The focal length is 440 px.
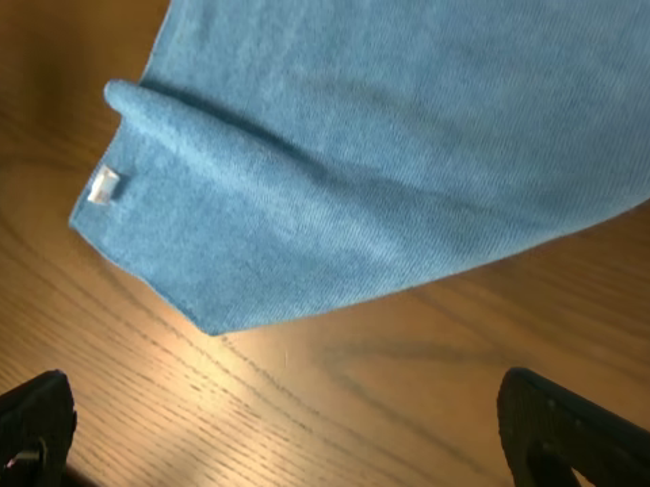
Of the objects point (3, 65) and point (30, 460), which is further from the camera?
point (3, 65)

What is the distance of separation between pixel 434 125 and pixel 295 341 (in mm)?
147

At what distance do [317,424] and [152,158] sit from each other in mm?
200

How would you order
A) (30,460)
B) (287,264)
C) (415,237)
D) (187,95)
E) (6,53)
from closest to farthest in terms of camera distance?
(30,460), (415,237), (287,264), (187,95), (6,53)

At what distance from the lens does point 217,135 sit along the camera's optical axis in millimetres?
250

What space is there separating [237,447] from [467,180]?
208 mm

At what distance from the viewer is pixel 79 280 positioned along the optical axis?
0.295 meters

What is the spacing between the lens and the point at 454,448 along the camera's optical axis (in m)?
0.244

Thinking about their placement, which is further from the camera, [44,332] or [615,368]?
[44,332]

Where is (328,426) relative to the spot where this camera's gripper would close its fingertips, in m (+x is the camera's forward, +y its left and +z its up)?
(0.164, -0.012, -0.073)

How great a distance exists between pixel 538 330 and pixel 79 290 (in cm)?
28.9

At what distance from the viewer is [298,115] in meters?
0.262

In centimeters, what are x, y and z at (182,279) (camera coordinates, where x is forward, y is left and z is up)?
(27.6, 9.2, -2.3)

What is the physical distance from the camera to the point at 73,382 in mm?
293

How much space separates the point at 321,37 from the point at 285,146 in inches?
2.74

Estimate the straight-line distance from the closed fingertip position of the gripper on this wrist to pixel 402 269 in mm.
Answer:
149

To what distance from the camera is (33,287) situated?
302 millimetres

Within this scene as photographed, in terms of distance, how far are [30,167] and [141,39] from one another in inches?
4.98

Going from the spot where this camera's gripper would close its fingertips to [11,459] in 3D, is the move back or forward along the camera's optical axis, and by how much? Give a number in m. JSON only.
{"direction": "back", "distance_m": 0.019}

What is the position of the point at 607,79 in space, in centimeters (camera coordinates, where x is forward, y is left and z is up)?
(23.5, -14.2, 8.3)

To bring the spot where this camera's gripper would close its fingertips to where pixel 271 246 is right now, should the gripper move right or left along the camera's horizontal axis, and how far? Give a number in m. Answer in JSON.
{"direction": "left", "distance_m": 0.022}

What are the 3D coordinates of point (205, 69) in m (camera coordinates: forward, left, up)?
(0.279, 0.078, 0.114)

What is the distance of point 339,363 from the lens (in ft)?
0.846

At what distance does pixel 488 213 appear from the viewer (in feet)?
0.768

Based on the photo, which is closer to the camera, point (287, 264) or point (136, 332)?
point (287, 264)

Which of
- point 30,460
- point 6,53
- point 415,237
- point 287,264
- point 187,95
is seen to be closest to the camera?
point 30,460

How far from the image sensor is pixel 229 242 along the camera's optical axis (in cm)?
27.2
